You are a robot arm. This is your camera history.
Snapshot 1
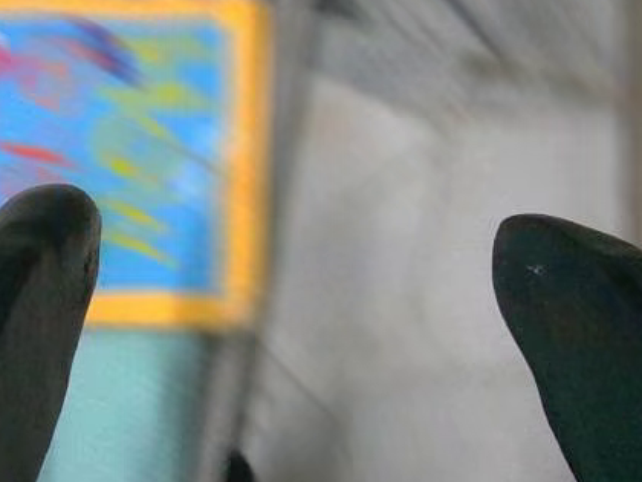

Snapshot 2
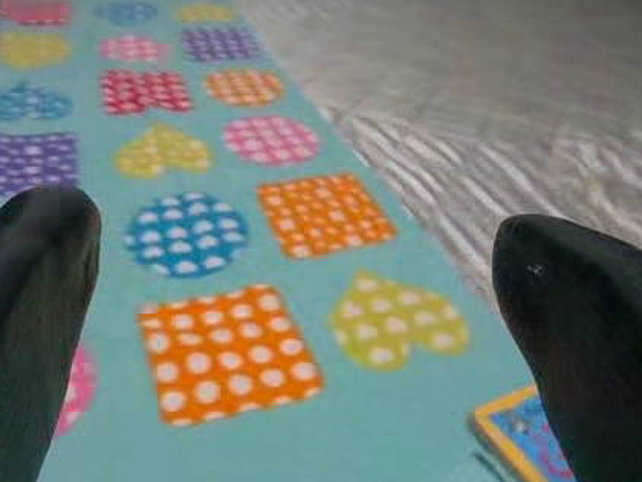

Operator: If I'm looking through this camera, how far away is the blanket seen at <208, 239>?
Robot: 0.584 m
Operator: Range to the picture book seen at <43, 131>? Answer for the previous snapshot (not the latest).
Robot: 0.246 m
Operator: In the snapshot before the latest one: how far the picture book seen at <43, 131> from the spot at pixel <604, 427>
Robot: 0.233 m
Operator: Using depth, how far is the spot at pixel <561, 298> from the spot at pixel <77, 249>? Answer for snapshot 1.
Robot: 0.067 m
